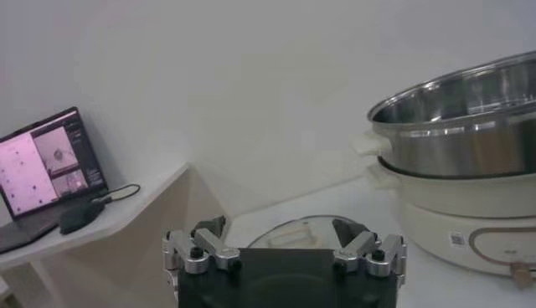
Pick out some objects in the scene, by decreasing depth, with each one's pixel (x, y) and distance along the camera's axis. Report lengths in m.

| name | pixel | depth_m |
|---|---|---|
| laptop | [49, 166] | 0.798 |
| black computer mouse | [78, 217] | 0.524 |
| white electric cooker | [456, 151] | 0.296 |
| stainless steel steamer pot | [479, 121] | 0.273 |

